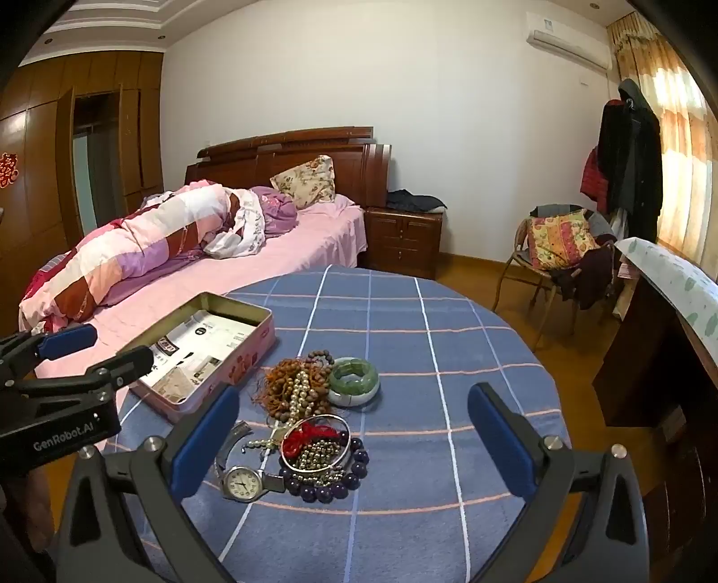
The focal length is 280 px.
* **camera-nearest of the spot at pixel column 417, row 323 and the spot at pixel column 194, row 210:** The spot at pixel column 417, row 323
* **camera-nearest of the spot at pixel column 338, row 532 and the spot at pixel column 348, row 374:** The spot at pixel column 338, row 532
* **camera-nearest of the spot at pixel column 491, row 124 and the spot at pixel column 518, row 483:** The spot at pixel column 518, row 483
* **distance the spot at pixel column 241, row 220 to the spot at pixel column 194, row 210:** 247 millimetres
